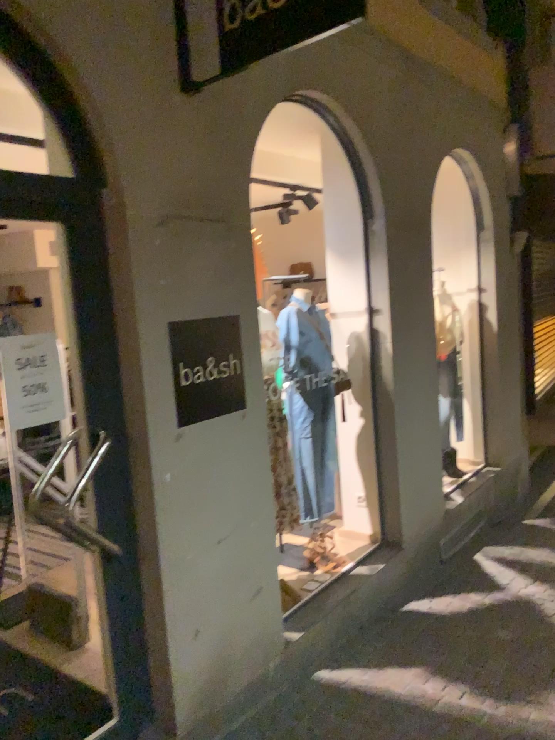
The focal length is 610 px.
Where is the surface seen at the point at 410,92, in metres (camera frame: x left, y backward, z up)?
(-0.85, -3.90, 1.71)

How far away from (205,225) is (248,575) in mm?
1490

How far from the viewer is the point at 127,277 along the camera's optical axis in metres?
2.14

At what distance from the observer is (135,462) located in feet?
7.27

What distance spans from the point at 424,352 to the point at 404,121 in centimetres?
147

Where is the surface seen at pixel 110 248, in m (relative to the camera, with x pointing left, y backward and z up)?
(0.58, -2.16, 0.40)

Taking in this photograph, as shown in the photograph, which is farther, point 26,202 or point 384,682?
point 384,682

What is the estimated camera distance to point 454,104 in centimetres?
457

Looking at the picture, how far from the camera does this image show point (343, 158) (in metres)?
3.62

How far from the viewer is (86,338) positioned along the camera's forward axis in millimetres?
2172

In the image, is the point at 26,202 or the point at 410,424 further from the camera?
the point at 410,424

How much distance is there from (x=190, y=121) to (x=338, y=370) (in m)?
1.84

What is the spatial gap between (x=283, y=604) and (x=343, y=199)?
234 cm

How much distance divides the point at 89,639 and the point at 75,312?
1711mm

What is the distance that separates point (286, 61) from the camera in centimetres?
283

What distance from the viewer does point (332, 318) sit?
388 cm

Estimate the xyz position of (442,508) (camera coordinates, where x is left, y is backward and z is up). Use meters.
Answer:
(-1.22, -4.51, -1.08)

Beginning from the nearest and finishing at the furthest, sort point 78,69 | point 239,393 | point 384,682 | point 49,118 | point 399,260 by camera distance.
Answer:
1. point 78,69
2. point 49,118
3. point 239,393
4. point 384,682
5. point 399,260

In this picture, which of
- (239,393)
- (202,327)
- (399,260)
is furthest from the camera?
(399,260)

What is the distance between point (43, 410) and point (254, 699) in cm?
159

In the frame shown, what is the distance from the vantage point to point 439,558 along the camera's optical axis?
4336 millimetres

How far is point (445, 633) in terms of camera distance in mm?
3256
